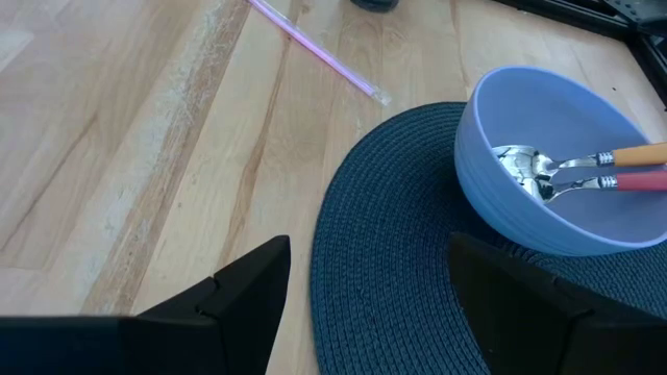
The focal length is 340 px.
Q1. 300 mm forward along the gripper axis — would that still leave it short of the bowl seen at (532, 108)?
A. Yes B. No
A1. B.

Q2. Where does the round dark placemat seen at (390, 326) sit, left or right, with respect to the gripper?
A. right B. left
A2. A.

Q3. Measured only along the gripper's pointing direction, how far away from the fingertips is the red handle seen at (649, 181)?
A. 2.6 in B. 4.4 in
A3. B.

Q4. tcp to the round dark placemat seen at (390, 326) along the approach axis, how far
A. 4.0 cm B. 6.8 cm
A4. B.

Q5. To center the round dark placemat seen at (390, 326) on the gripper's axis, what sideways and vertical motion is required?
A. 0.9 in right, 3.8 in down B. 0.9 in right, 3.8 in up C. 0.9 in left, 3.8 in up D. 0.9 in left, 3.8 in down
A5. A.

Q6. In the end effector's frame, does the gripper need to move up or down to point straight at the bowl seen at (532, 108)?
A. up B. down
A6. A.

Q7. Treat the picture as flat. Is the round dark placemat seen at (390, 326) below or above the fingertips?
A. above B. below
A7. B.

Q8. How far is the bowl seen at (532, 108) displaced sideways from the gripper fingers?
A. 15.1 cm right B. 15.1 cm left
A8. A.

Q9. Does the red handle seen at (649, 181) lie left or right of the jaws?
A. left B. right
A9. B.

